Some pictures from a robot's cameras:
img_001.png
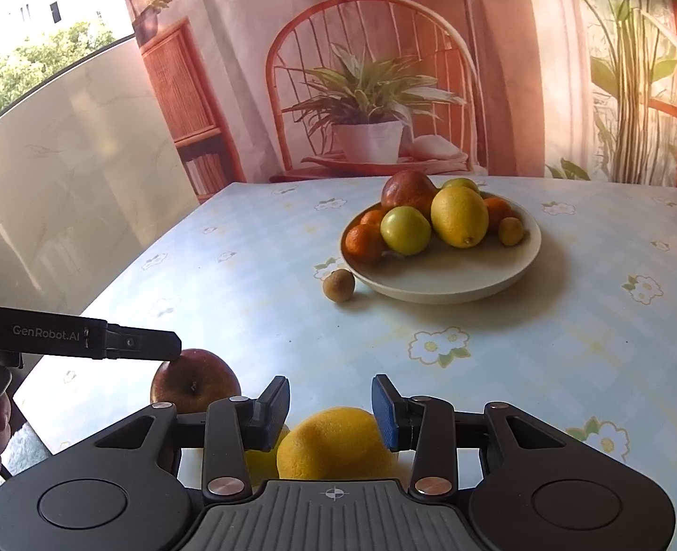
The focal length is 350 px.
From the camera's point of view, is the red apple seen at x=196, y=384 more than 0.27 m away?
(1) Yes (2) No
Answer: (2)
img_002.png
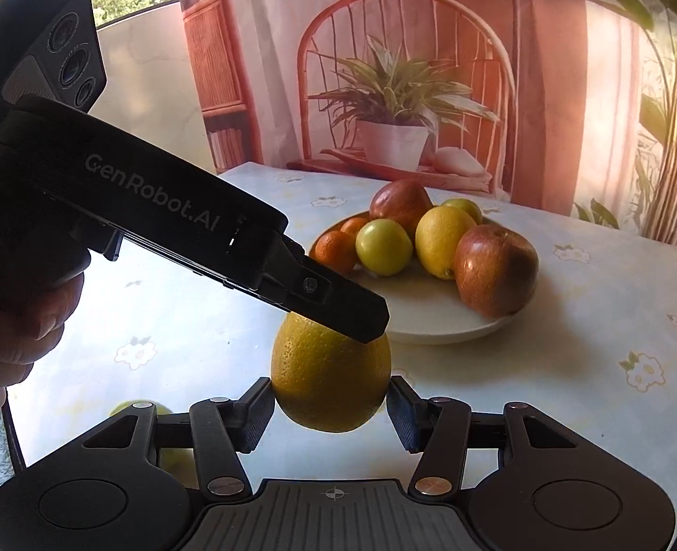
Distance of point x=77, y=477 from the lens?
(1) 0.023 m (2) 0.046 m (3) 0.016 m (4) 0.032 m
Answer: (2)
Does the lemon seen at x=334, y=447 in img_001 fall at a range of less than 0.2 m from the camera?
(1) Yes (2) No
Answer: (1)
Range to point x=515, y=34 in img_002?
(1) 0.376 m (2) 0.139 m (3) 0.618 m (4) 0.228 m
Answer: (1)
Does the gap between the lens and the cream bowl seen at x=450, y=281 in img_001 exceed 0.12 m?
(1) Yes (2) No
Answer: (1)
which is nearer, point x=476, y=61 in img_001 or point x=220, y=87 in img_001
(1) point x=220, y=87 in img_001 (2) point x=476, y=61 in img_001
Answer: (2)
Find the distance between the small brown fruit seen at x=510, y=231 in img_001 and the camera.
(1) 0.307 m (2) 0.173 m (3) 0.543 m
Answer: (1)
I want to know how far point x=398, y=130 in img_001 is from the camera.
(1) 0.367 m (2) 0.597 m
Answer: (2)
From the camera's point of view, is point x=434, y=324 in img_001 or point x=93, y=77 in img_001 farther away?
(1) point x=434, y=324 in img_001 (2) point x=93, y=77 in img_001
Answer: (2)
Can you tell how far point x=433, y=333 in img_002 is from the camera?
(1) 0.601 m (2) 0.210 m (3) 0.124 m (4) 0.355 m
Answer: (2)
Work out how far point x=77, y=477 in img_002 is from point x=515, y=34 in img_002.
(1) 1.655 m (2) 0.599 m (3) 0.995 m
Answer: (2)
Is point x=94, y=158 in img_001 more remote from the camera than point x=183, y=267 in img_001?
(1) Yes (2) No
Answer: (1)
